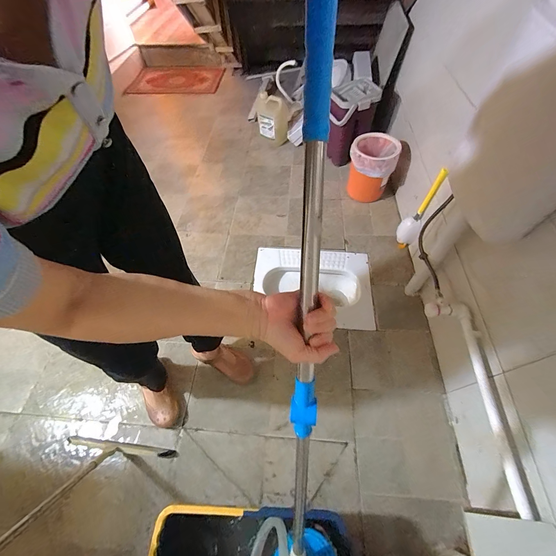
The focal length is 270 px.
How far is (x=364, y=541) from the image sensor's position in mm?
749

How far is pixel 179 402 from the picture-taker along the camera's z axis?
955 millimetres

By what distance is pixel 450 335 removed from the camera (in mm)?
989

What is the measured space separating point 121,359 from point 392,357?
89.7 cm

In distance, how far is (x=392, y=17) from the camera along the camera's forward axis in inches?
56.12

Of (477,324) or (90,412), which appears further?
(90,412)

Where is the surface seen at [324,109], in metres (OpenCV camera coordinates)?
(0.051, -0.184, 0.295)

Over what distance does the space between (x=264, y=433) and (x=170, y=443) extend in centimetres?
30.9

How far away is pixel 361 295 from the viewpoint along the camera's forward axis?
1.193 metres

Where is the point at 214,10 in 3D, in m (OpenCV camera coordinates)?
(-0.344, -1.456, 1.467)

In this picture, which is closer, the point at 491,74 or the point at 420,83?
the point at 491,74

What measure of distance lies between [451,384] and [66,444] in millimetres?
1318

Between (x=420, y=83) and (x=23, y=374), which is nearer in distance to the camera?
(x=23, y=374)

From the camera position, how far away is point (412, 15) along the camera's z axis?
1.274 m

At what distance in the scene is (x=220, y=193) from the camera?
1558mm

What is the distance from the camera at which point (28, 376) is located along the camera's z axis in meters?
1.020

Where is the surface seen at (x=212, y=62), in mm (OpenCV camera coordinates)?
(-514, -1697, 2122)

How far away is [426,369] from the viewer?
989 millimetres

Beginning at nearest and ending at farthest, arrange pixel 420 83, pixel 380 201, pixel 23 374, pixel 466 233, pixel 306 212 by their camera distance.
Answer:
pixel 306 212 < pixel 466 233 < pixel 23 374 < pixel 420 83 < pixel 380 201

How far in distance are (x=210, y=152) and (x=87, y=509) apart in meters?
1.738

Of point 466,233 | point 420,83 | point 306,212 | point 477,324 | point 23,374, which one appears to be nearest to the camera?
point 306,212

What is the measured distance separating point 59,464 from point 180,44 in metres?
2.709

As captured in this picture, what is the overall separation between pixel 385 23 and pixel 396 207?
1.003 meters
